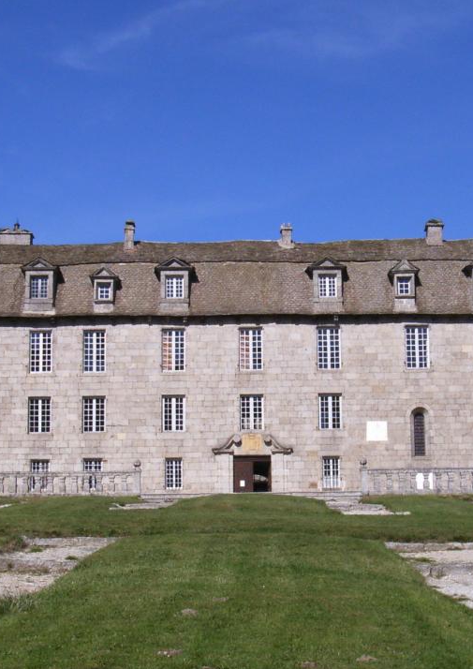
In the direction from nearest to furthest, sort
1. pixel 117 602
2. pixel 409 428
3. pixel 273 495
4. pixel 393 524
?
pixel 117 602, pixel 393 524, pixel 273 495, pixel 409 428

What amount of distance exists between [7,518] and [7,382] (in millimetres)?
21482

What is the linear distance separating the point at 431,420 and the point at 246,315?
9.94 meters

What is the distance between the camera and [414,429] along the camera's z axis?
46512mm

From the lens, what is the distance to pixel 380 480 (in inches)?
1629

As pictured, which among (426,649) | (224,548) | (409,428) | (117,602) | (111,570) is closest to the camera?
(426,649)

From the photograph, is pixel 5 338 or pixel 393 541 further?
pixel 5 338

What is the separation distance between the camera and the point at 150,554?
58.7 feet

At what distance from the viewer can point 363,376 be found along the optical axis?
4680 cm

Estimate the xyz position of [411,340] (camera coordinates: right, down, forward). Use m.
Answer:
(8.30, 0.29, 46.88)

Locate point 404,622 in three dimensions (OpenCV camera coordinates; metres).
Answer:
(1.97, 3.38, 11.66)

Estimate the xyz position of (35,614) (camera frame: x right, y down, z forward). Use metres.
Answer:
(-2.44, 3.39, 12.16)

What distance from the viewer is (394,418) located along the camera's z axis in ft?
152

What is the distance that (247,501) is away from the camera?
110ft

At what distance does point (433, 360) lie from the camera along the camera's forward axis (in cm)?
4669

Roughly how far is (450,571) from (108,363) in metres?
31.6

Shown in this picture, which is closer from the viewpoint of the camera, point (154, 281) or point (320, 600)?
point (320, 600)

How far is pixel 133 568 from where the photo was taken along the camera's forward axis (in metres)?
16.0

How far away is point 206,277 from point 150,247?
403 centimetres

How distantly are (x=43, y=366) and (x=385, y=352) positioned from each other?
16226mm

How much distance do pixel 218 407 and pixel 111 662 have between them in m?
37.2

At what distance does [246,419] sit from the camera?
46.8 metres

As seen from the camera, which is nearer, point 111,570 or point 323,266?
point 111,570
